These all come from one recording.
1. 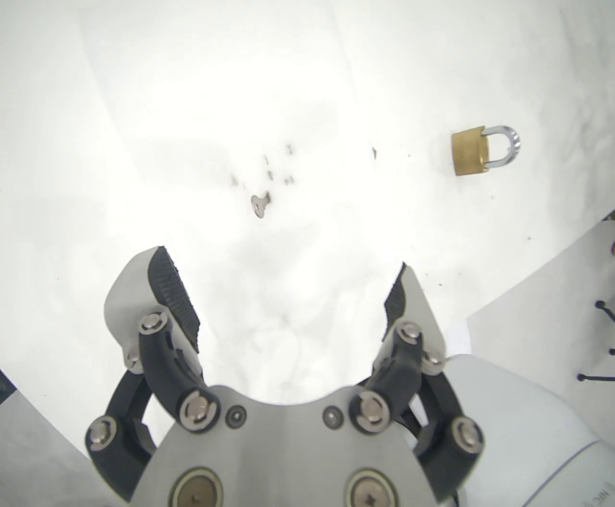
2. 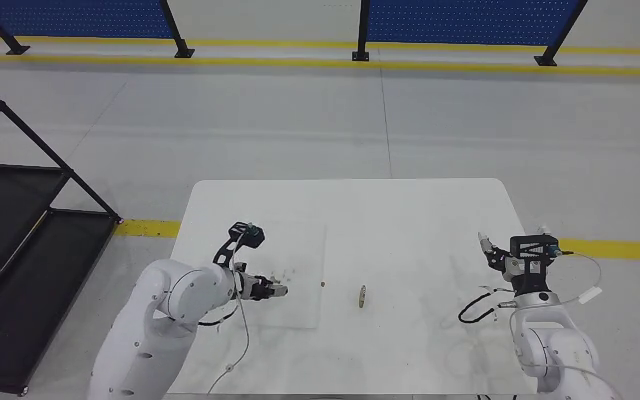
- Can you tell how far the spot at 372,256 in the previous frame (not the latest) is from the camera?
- about 0.244 m
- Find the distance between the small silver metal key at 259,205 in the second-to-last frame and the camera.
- about 0.207 m
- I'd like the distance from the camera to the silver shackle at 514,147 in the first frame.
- about 0.186 m
